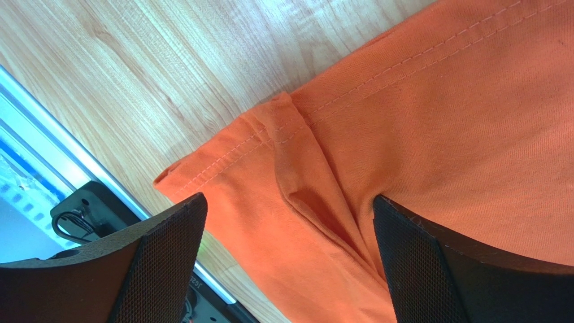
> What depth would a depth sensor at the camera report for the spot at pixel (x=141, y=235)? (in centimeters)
About 9.0 cm.
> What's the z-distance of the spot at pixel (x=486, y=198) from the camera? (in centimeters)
The depth is 13.4 cm.
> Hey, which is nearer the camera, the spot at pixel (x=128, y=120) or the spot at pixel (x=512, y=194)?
The spot at pixel (x=512, y=194) is closer to the camera.
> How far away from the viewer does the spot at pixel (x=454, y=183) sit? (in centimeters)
Its depth is about 13.4 cm.
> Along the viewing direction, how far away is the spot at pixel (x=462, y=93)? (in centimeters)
It's 11.3 cm away.
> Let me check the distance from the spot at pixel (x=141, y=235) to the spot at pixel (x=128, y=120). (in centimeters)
Roughly 10.4 cm.
